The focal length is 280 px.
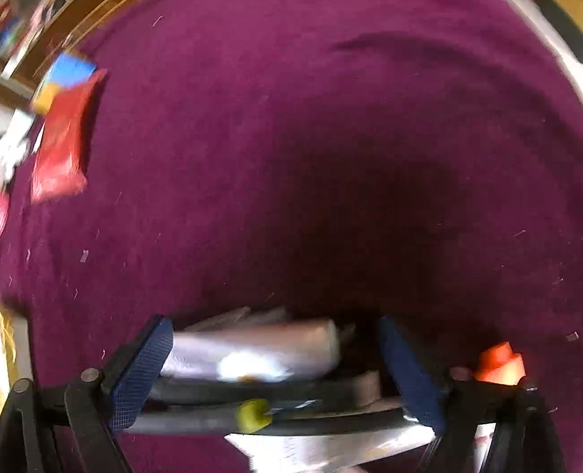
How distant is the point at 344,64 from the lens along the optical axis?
0.155 m

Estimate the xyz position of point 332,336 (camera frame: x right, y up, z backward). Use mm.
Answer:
(17, -41, -108)

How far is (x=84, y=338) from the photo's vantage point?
17.7cm

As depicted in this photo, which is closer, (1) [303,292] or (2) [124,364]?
(2) [124,364]

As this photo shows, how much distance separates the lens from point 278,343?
0.110m

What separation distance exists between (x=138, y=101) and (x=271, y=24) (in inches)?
5.60

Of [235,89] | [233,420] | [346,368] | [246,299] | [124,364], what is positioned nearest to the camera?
[124,364]

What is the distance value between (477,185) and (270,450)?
164mm

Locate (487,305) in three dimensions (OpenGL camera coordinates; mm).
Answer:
(96, -33, -107)

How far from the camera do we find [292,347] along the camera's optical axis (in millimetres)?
108

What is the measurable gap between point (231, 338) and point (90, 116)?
294mm

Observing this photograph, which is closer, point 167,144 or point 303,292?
point 303,292

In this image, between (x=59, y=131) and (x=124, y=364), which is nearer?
(x=124, y=364)

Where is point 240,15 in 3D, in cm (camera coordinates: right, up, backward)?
(-4.4, 21.2, -19.8)

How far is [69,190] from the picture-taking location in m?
0.214

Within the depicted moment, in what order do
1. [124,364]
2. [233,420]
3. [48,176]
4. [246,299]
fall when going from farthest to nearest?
[48,176] → [246,299] → [233,420] → [124,364]

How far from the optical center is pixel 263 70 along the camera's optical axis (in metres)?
0.172

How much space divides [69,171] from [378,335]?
297 mm

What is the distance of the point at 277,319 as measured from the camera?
13.4 centimetres

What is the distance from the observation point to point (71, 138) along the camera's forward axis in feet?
0.691

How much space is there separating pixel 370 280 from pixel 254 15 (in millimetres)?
242

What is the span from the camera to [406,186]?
5.16 inches

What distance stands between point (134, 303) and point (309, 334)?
0.130 metres
